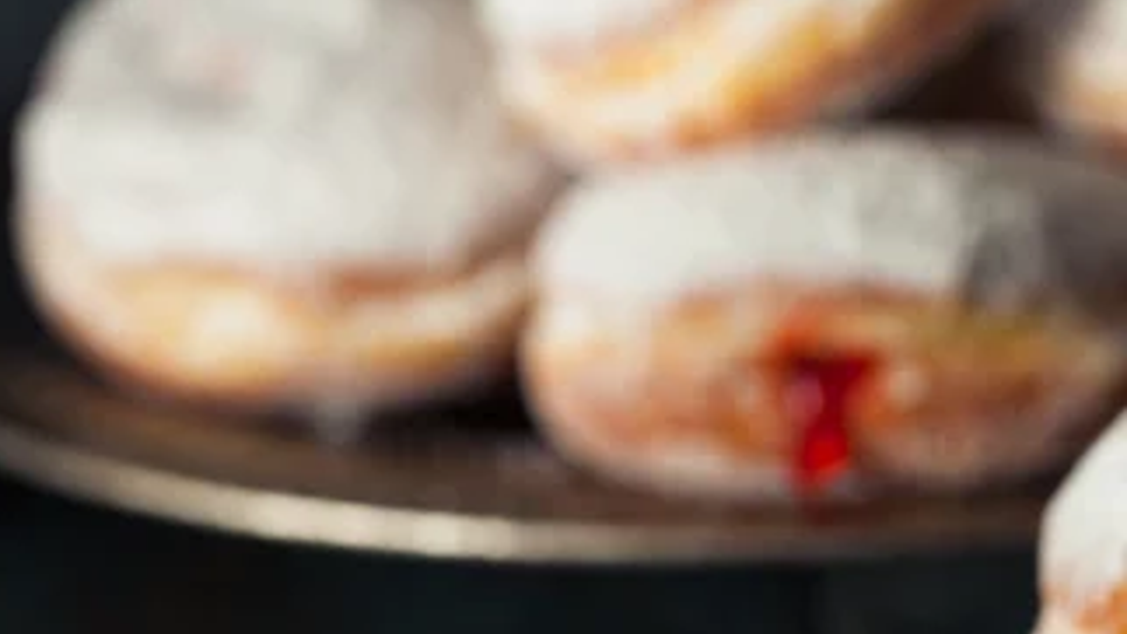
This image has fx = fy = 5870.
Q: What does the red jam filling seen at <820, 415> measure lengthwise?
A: 0.019 metres
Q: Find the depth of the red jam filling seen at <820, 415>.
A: 0.827 metres
